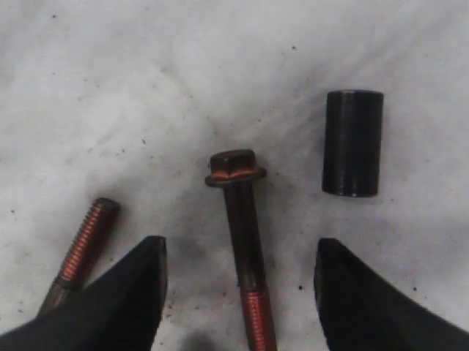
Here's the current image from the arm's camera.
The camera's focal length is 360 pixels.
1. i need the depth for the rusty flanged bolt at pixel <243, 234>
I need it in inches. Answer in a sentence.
The distance between the lens and the rusty flanged bolt at pixel <243, 234> is 4.7 inches.
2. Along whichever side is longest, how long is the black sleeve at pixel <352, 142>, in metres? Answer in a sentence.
Physically, the black sleeve at pixel <352, 142> is about 0.034 metres in length.
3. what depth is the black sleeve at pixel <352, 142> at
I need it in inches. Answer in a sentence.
The black sleeve at pixel <352, 142> has a depth from the camera of 4.5 inches.
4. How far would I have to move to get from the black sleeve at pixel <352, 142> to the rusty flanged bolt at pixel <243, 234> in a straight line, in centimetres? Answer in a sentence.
The distance of the black sleeve at pixel <352, 142> from the rusty flanged bolt at pixel <243, 234> is about 4.6 centimetres.
